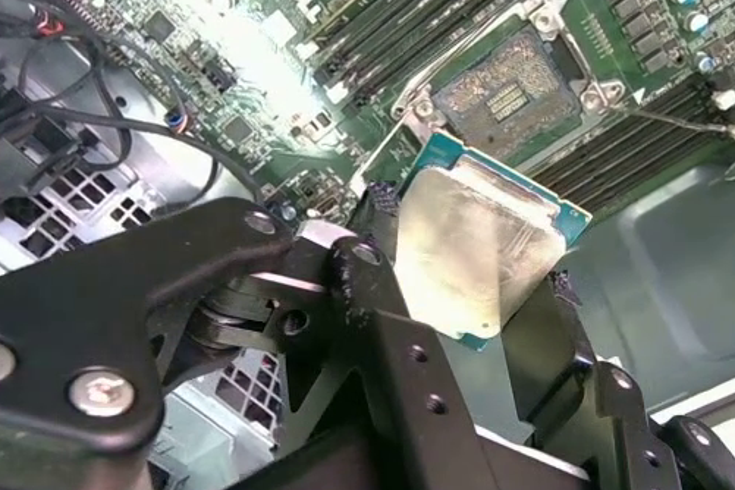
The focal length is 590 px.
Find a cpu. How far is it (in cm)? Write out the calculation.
Pixel: (471, 247)
Edge pixels: (398, 207), (536, 285)
Size in pixels = sqrt((536 - 398)^2 + (285 - 207)^2) = 159 px
True size: about 4.1 cm
Depth = focal length * true size / size in pixels = 590 * 4.1 / 159 = 15.2 cm
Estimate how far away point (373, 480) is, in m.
0.071
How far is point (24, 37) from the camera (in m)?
0.267
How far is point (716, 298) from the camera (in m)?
0.250
